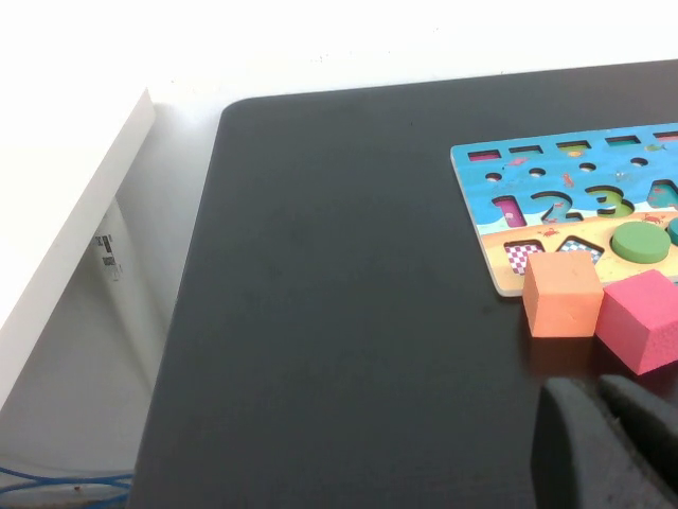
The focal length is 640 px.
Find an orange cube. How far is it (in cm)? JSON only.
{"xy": [561, 297], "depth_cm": 35.2}
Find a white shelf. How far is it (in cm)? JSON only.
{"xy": [75, 211], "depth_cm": 45.3}
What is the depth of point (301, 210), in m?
0.476
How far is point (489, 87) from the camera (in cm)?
61.7
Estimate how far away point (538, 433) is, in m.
0.115
